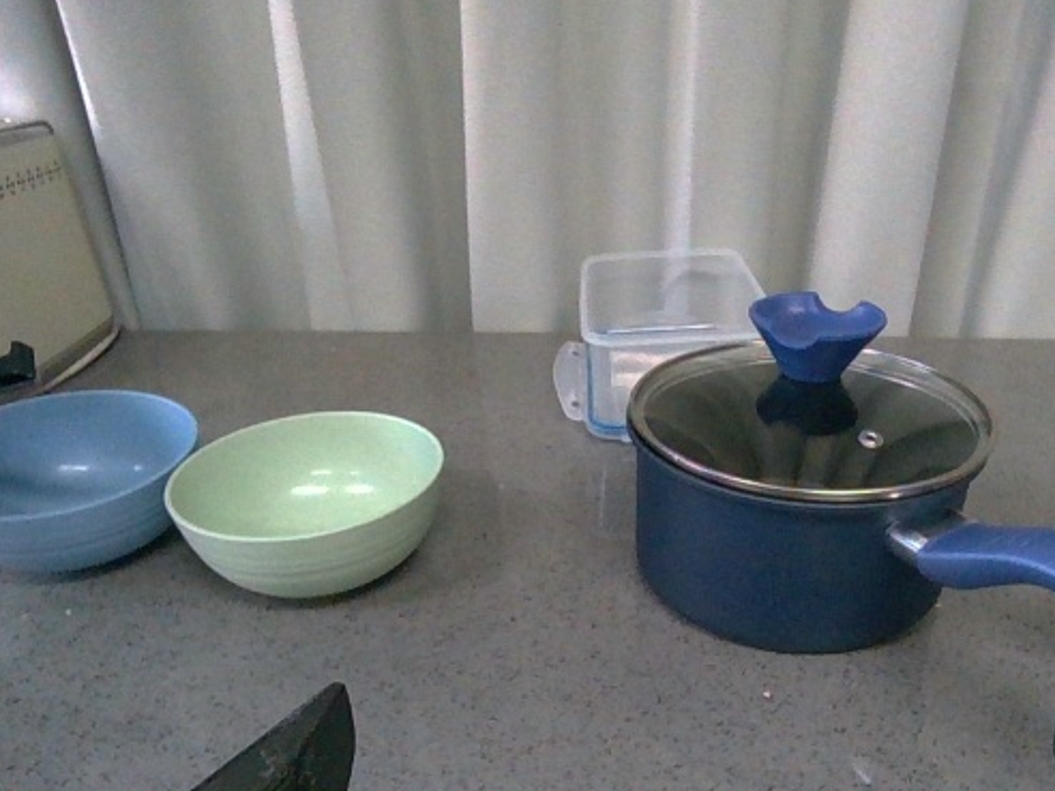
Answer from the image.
Estimate the green bowl at pixel <307, 498>'s real width, not how big it looks in the image. In millimeters, please. Roughly 126 mm.
Estimate the camera's range to the green bowl at pixel <307, 498>. In millimeters, please. It's roughly 488 mm from the lens.
I'm wondering how far the green bowl at pixel <307, 498> is from the blue bowl at pixel <54, 476>. In millimeters, please. I'd say 156 mm.
